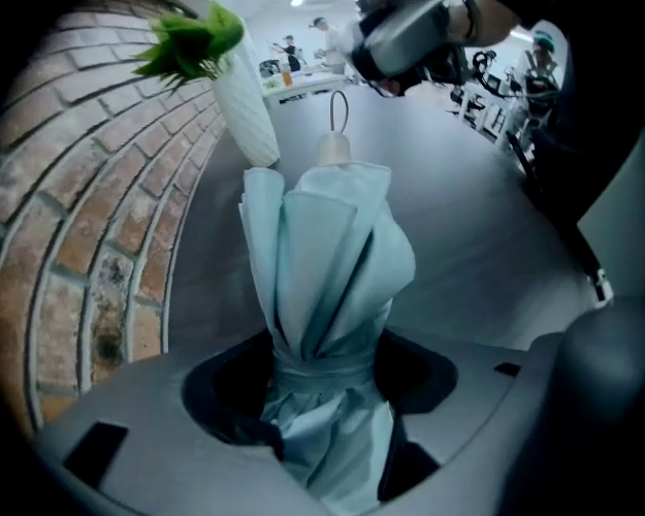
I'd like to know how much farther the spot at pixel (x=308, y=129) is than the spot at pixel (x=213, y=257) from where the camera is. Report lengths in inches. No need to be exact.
It's 5 inches farther away.
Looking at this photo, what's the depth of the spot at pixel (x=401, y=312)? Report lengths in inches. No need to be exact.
The camera is 6 inches from the spot at pixel (x=401, y=312).
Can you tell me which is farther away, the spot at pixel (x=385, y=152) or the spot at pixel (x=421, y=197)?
The spot at pixel (x=385, y=152) is farther.
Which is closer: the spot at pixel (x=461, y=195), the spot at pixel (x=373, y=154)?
The spot at pixel (x=461, y=195), I think.
